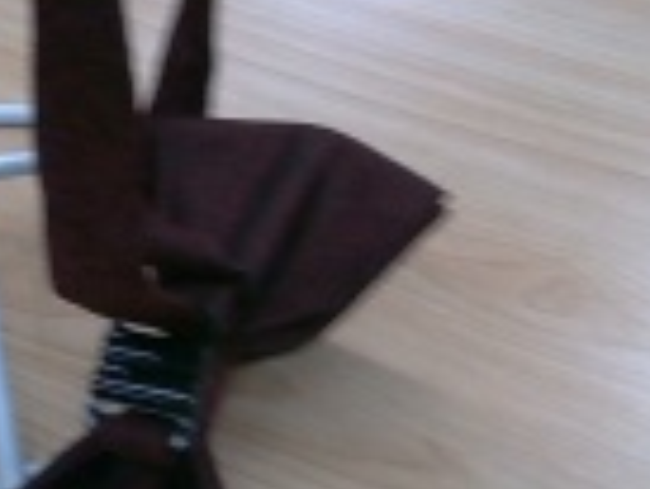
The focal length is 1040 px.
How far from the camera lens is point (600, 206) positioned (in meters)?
0.277

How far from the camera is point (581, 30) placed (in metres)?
0.346

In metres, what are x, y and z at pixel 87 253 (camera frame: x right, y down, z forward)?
(-0.032, 0.001, 0.138)

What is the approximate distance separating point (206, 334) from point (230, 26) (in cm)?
18.3

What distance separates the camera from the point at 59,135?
0.420 feet

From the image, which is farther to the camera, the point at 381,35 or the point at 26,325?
the point at 381,35

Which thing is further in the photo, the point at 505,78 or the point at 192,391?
the point at 505,78

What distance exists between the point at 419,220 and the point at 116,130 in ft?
0.260

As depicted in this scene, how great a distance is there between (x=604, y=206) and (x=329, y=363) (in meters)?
0.090

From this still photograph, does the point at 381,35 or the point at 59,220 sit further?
the point at 381,35

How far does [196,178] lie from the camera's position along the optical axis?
7.75 inches

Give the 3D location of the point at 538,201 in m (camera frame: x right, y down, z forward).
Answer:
(0.051, -0.010, 0.277)

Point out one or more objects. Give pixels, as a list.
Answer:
- tie (173,367)

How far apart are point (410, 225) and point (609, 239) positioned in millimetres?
89

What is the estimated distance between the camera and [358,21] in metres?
0.341

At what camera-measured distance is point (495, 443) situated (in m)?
0.213

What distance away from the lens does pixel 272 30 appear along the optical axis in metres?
0.334

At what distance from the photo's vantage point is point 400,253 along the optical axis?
19.4cm
